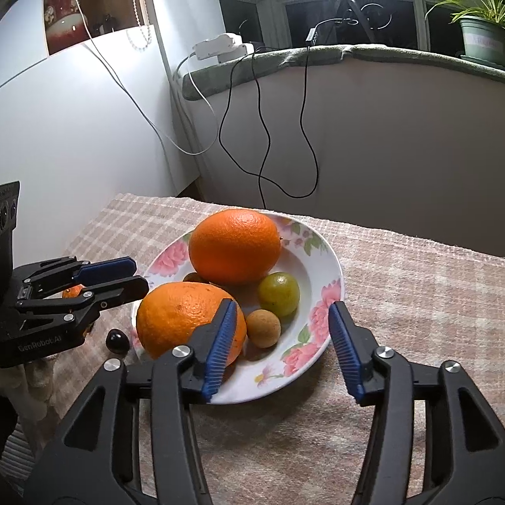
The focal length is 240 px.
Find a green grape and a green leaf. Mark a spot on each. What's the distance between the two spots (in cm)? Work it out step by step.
Green grape: pixel (277, 291), depth ≈ 16.8 cm
Green leaf: pixel (303, 337), depth ≈ 15.0 cm
Offset across the image ≈ 3.2 cm
Depth offset = 16.8 − 15.0 = 1.8 cm
Distance = √(offset across the image² + depth offset²) = √(3.2² + 1.8²) = 3.7 cm
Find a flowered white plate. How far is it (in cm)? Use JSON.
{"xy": [260, 372], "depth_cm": 13.6}
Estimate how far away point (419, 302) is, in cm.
17.3
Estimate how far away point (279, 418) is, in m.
0.129
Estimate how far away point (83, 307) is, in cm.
11.0
